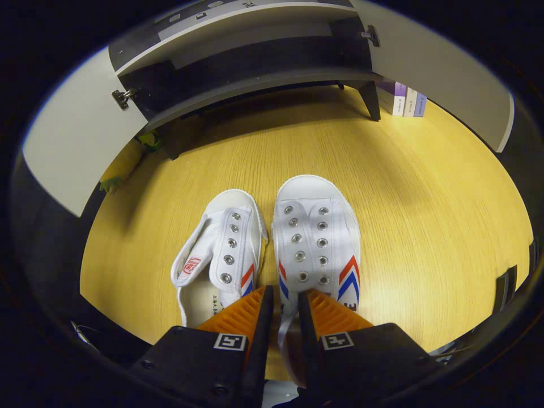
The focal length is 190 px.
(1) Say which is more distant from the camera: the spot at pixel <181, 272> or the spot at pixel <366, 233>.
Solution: spot at pixel <366, 233>
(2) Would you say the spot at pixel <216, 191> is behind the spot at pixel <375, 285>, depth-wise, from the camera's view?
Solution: yes
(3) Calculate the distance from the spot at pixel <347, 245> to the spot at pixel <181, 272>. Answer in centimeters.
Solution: 14.5
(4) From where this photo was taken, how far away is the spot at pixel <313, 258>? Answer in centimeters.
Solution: 13.8
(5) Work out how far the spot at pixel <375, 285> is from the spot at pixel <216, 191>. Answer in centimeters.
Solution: 26.8
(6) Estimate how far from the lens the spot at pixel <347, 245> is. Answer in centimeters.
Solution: 13.8
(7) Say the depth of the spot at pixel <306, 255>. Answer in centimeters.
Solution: 14.0
